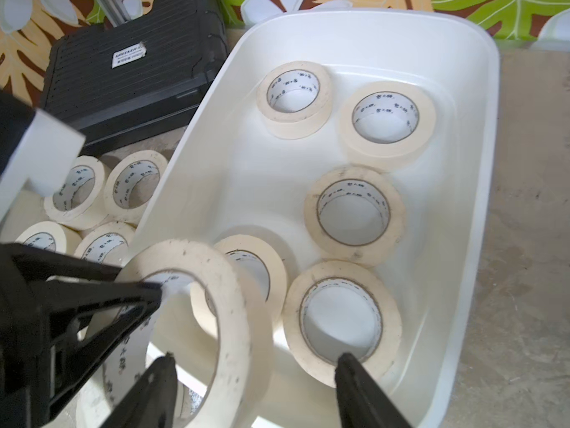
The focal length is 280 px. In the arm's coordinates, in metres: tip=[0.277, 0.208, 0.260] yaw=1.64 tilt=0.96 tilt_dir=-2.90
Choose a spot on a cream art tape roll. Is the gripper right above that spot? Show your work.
Cream art tape roll: pixel (386, 124)
Going straight down, the gripper lands at: (305, 369)
Gap right in the image ≈ 0.135 m
Gap up in the image ≈ 0.291 m
Image right, in the arm's axes = (cos(yaw), sin(yaw)) = (cos(1.64), sin(1.64)) = (-0.069, 0.998)
Image up, in the arm's axes = (-sin(yaw), cos(yaw)) = (-0.998, -0.069)
Move = gap right × image right + gap up × image up = 0.135 × (-0.069, 0.998) + 0.291 × (-0.998, -0.069) = (-0.300, 0.115) m
Goal = tip + move = (0.277, 0.208) + (-0.300, 0.115) = (-0.023, 0.323) m
Distance to move = √((-0.300)² + 0.115²) = 0.321 m
Lined up (within 0.02 m)? 0.321 ≥ 0.02, so no
